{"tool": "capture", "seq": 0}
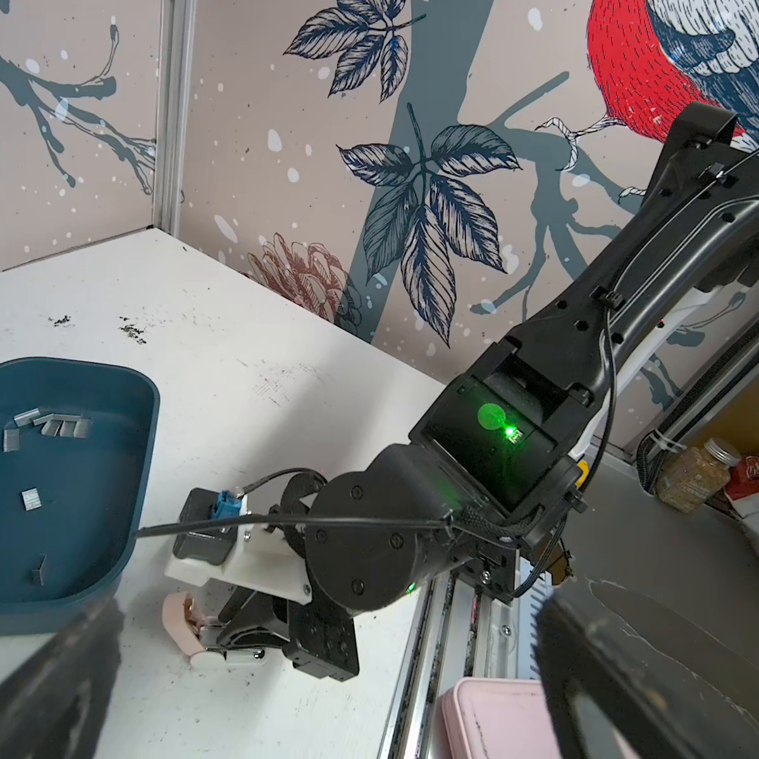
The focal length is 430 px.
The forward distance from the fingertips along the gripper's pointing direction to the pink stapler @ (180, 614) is 14 cm.
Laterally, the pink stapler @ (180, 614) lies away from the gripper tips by 10 cm to the left.
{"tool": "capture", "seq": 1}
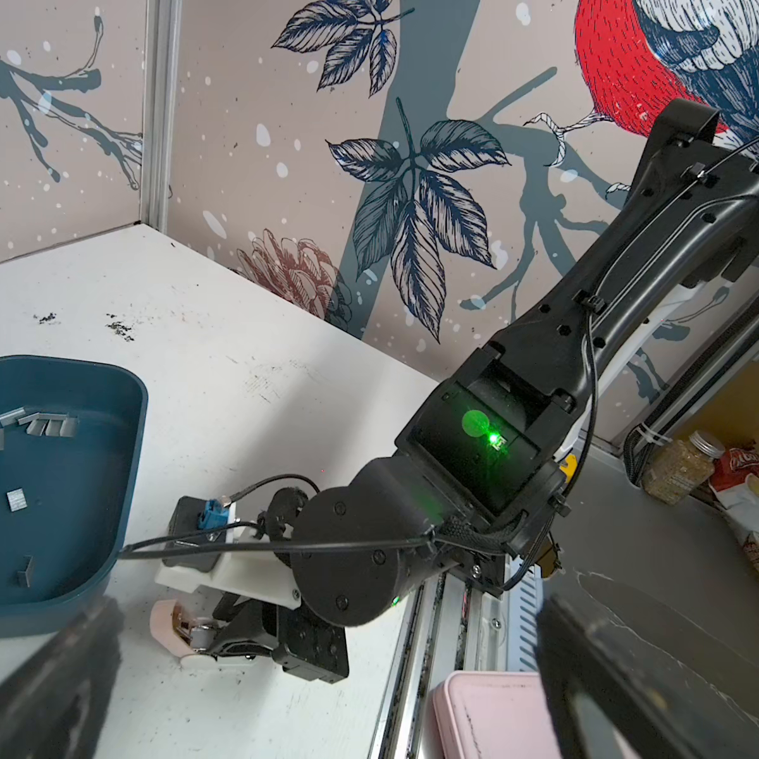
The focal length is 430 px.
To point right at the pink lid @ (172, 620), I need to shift 11 cm to the left and 20 cm down.
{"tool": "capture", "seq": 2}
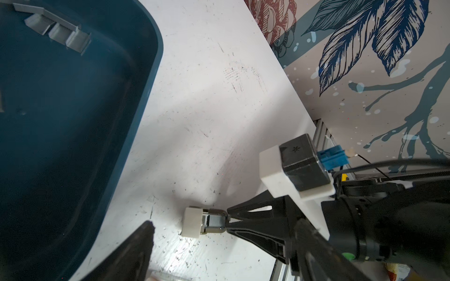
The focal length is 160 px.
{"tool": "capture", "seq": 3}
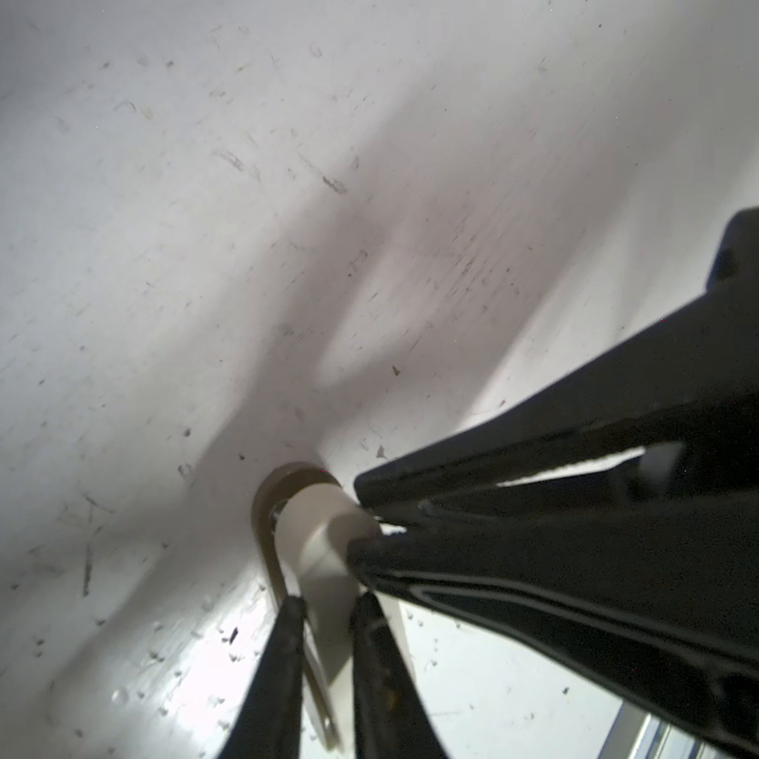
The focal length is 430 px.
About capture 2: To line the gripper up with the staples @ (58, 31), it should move 17 cm to the left and 11 cm up.
